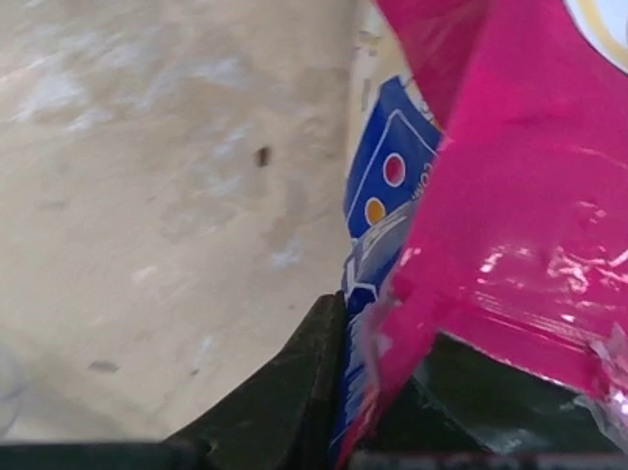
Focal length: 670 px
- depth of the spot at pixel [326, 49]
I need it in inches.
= 12.9
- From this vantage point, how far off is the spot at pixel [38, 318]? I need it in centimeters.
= 34.9
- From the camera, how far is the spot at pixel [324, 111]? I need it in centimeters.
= 33.8
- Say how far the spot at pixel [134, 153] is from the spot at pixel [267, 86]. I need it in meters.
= 0.071
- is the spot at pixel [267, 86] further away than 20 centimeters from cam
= Yes
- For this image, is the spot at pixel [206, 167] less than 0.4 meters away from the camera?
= Yes
